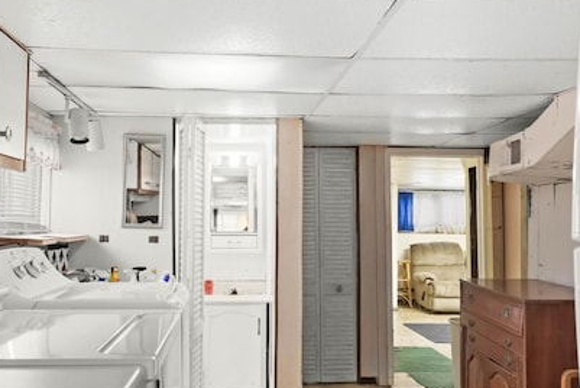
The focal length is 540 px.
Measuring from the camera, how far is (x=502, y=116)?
334cm

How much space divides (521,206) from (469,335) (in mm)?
1203

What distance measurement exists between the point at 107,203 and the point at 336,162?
1.94 meters

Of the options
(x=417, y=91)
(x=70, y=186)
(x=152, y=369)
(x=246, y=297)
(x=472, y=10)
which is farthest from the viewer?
(x=246, y=297)

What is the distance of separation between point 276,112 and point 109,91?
3.21ft

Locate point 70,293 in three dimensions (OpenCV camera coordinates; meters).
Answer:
(-0.95, 0.43, 2.26)

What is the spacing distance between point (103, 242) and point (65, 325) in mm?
1775

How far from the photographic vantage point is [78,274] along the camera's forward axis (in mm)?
2952

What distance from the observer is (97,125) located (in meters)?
2.89

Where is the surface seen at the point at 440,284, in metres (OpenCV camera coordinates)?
(2.15, 1.30, 7.81)

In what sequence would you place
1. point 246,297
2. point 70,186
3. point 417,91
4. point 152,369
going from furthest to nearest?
1. point 246,297
2. point 70,186
3. point 417,91
4. point 152,369

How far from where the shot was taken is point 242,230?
4314 millimetres

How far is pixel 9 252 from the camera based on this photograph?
2.11m

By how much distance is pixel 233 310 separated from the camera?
3839 mm

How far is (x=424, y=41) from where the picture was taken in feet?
6.46

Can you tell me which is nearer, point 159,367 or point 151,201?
point 159,367

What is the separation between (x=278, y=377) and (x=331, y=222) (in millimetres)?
1522

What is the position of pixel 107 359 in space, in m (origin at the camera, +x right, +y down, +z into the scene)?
(-0.43, 0.39, 1.23)

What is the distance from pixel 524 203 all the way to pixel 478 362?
135 cm

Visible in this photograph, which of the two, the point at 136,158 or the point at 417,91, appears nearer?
the point at 417,91

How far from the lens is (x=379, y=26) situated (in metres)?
1.82

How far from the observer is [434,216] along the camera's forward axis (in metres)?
9.18
